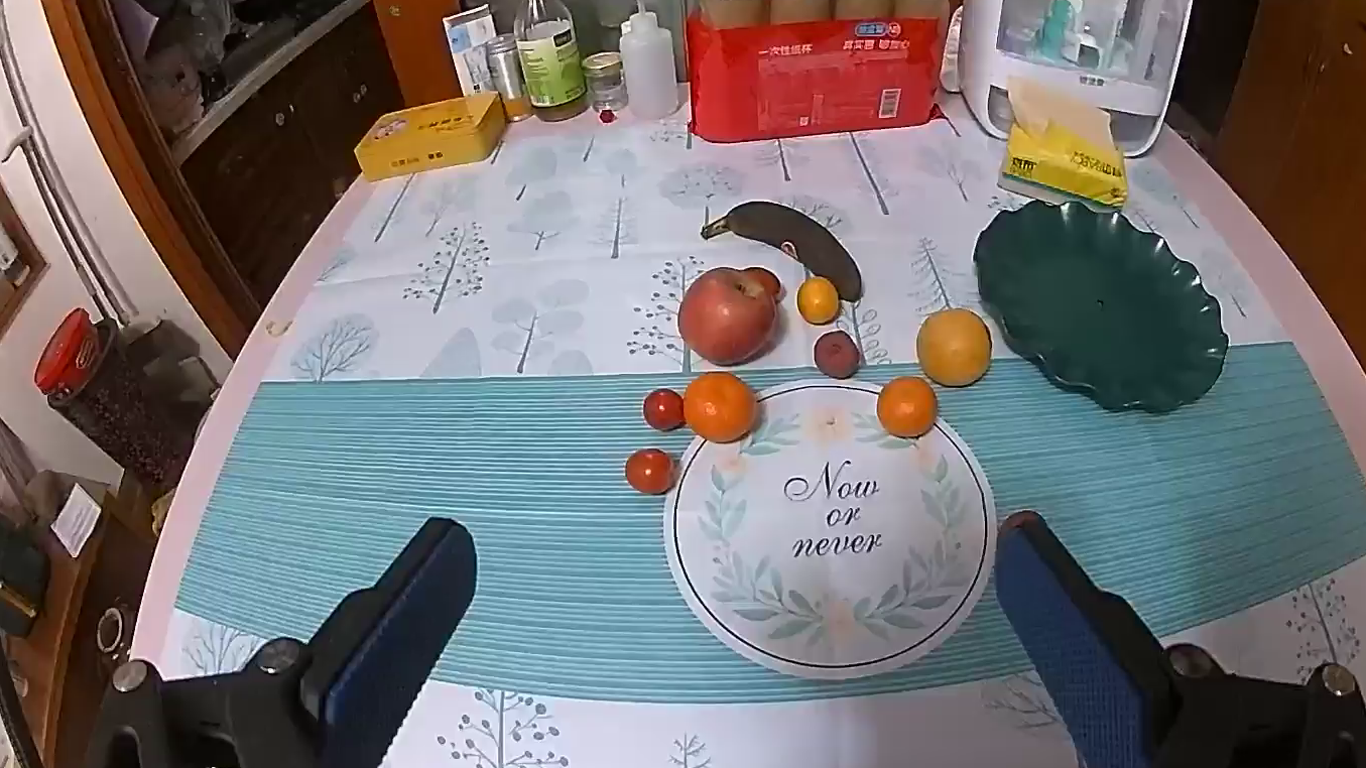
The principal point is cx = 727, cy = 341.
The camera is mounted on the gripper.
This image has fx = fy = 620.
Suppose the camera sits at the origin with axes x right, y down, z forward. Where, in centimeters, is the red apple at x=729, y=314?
(0.1, -2.3, 40.7)

